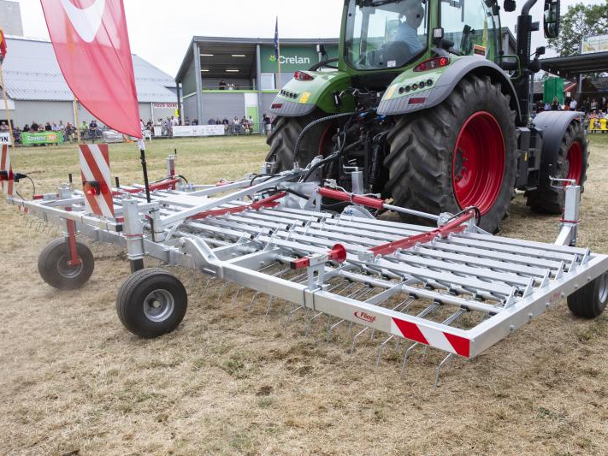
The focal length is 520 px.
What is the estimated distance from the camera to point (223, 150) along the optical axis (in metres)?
17.2

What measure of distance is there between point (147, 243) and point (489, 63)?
300 centimetres

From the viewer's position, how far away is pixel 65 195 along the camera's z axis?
425 centimetres

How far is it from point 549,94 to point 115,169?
896 centimetres

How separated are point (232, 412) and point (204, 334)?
804 mm

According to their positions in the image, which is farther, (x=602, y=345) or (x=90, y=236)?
(x=90, y=236)

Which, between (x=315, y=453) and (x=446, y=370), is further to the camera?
(x=446, y=370)

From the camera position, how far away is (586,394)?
2.14m

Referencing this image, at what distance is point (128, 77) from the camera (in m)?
2.81

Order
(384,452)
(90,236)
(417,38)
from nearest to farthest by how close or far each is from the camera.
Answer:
1. (384,452)
2. (90,236)
3. (417,38)

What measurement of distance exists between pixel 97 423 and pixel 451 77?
313 centimetres

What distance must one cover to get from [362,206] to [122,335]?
1842 millimetres

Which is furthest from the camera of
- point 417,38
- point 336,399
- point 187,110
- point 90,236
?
point 187,110

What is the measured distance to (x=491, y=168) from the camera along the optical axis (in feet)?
15.1

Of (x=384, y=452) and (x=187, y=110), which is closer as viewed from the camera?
(x=384, y=452)

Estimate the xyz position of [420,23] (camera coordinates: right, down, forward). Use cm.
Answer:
(98, -173, 447)

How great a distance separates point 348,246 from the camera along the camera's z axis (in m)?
2.83

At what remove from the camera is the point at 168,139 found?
90.8 feet

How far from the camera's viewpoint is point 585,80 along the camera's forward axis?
32800 millimetres

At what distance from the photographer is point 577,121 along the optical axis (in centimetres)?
563

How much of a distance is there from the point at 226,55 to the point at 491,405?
3793 cm

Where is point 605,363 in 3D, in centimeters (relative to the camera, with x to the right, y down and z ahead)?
(135, 61, 239)

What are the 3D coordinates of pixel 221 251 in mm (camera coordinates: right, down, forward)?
(-458, 133, 2910)
